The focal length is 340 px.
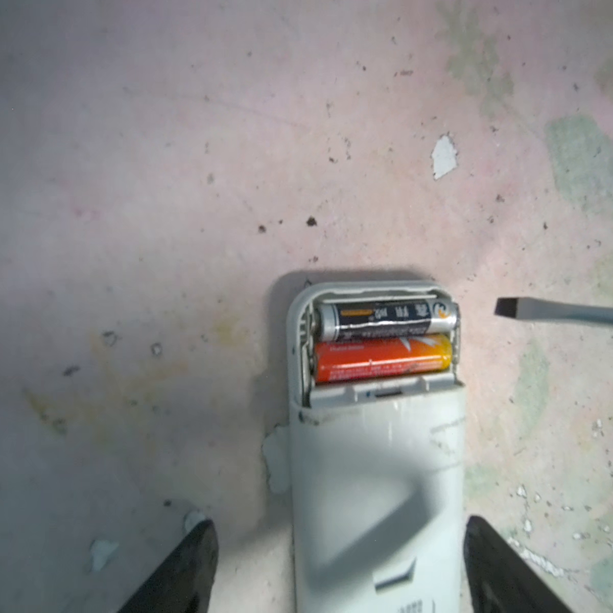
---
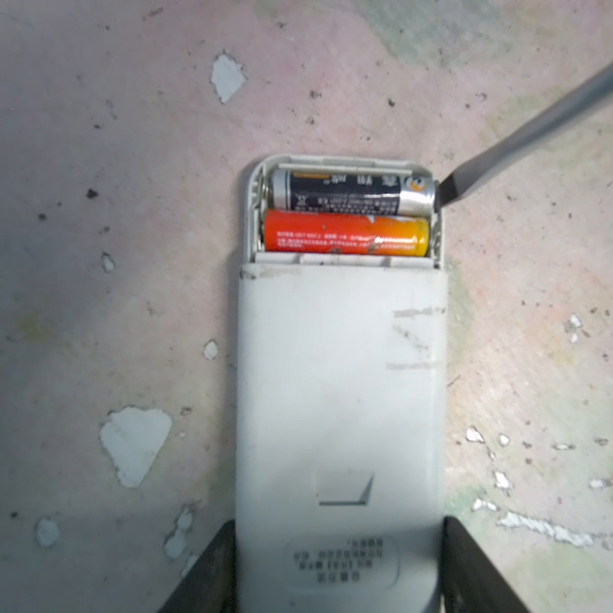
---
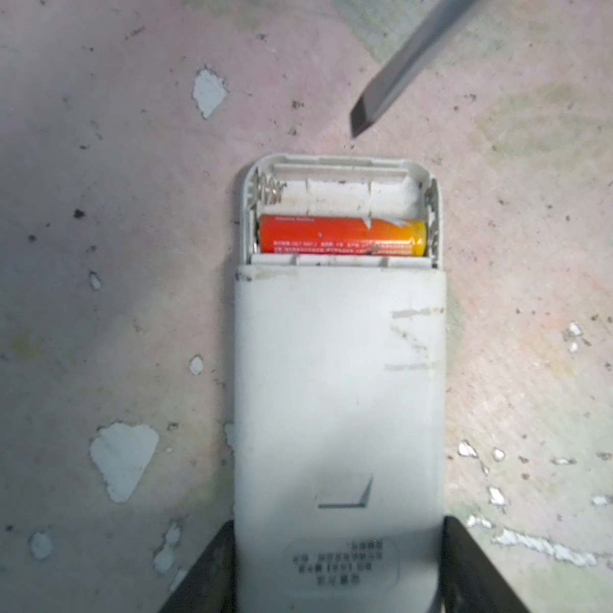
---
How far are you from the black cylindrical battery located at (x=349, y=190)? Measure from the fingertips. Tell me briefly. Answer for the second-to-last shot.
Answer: Approximately 0.088 m.
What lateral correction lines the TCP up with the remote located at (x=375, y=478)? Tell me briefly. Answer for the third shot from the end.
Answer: 0.011 m to the right, more or less.
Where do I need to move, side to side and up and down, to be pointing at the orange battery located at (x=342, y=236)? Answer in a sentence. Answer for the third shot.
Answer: It needs 0.002 m to the right and 0.069 m up.
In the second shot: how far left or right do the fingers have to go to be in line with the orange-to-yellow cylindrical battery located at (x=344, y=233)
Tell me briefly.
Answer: Estimate: 0.003 m to the right.
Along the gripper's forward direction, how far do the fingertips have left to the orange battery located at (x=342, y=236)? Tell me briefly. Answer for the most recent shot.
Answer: 0.027 m from the fingertips.
